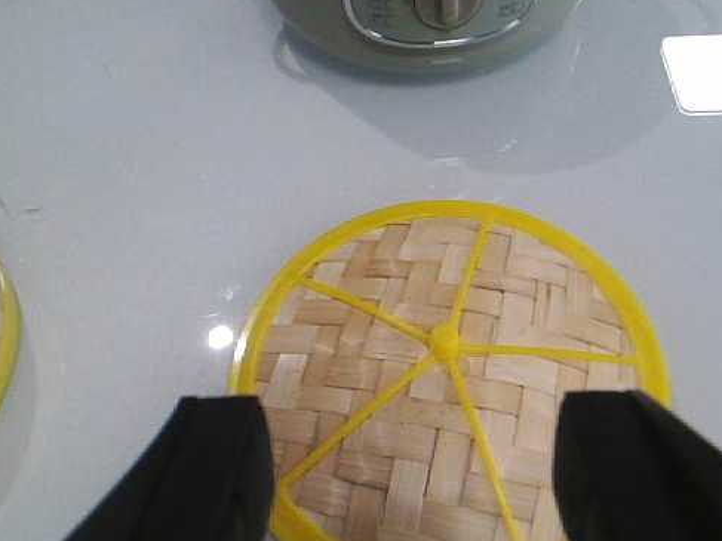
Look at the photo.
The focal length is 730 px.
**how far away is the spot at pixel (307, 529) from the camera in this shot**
331 millimeters

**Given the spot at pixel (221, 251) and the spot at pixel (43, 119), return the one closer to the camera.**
the spot at pixel (221, 251)

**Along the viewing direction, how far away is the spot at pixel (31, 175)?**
490 millimeters

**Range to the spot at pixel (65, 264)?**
447 millimeters

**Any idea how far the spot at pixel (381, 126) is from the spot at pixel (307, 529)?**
272 millimeters

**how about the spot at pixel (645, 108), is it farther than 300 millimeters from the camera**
yes

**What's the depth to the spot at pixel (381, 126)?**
496 millimeters

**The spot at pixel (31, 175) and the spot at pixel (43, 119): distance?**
53 millimeters

